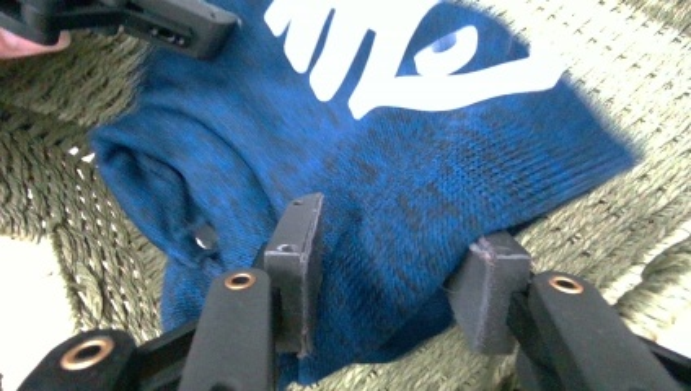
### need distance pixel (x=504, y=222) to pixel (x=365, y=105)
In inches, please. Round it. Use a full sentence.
The segment joining pixel (x=504, y=222) and pixel (x=365, y=105) has a length of 3 inches.

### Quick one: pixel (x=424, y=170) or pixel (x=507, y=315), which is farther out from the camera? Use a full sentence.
Comparing pixel (x=424, y=170) and pixel (x=507, y=315), the more distant object is pixel (x=424, y=170).

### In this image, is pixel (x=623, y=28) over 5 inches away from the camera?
Yep

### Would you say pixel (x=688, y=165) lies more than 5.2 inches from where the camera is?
Yep

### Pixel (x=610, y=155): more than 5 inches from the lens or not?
Nope

